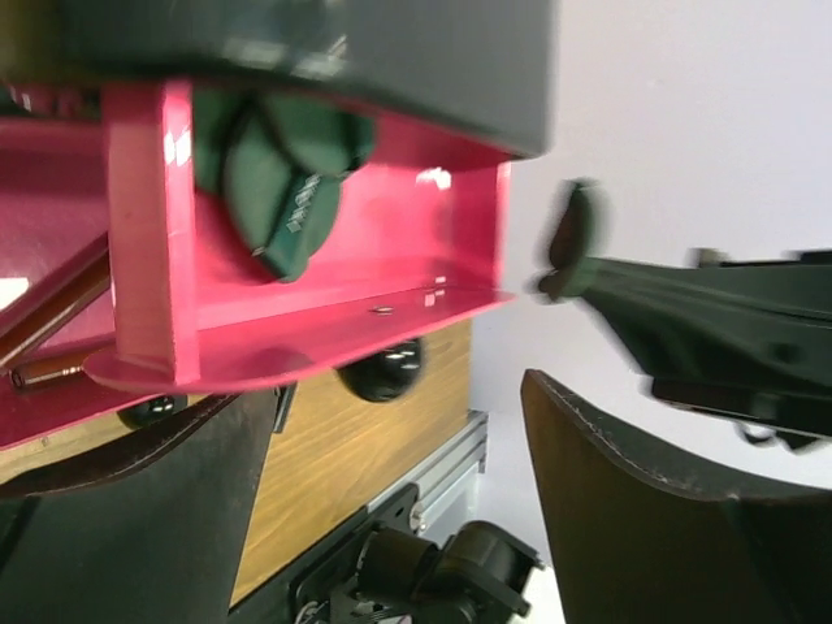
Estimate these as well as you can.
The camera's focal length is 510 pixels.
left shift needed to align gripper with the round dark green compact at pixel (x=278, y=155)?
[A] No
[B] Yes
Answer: B
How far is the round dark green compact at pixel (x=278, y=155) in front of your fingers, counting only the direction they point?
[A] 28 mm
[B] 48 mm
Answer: A
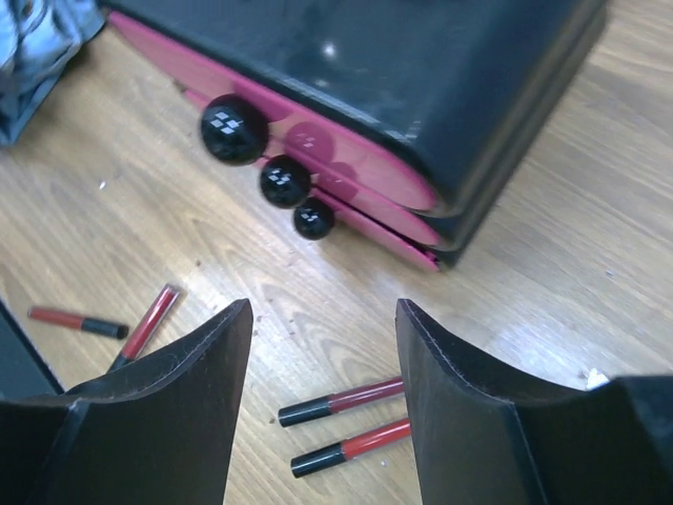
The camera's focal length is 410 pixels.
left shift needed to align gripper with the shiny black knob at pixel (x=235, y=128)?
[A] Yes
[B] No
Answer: A
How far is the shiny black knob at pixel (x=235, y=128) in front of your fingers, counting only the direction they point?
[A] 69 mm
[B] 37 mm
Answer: A
